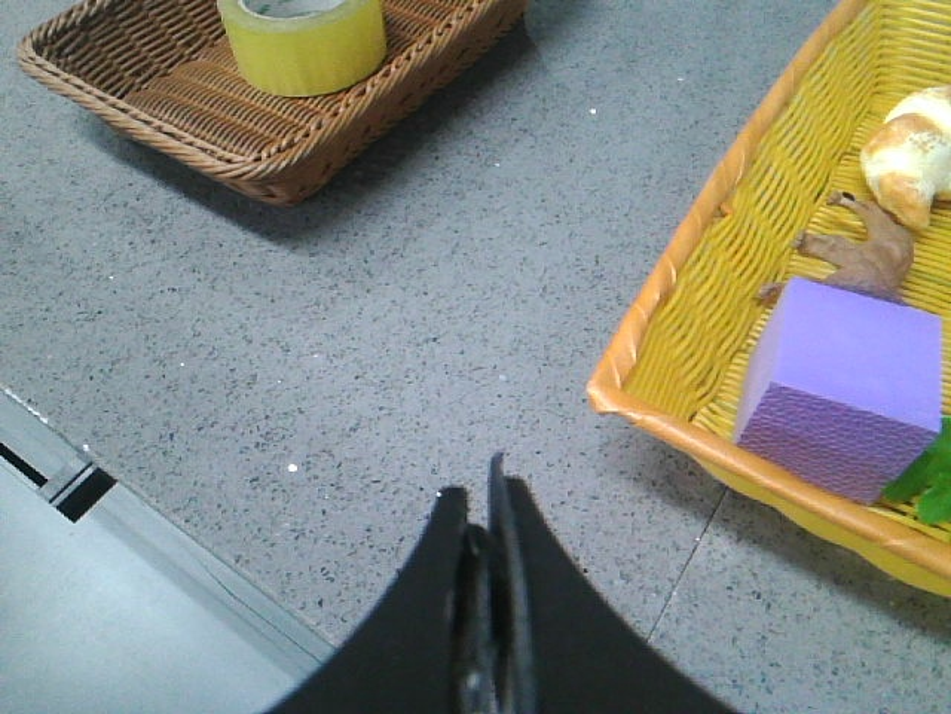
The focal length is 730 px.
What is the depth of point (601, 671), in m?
0.07
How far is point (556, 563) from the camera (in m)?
0.09
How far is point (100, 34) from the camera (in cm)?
51.2
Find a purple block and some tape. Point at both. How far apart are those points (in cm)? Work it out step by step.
Purple block: at (841, 387), depth ≈ 27.5 cm
Tape: at (300, 37), depth ≈ 47.7 cm
Difference in the image plane ≈ 32.7 cm
Depth difference = 47.7 − 27.5 = 20.2 cm
Total distance = √(difference in the image plane² + depth difference²) = √(32.7² + 20.2²) = 38.4 cm
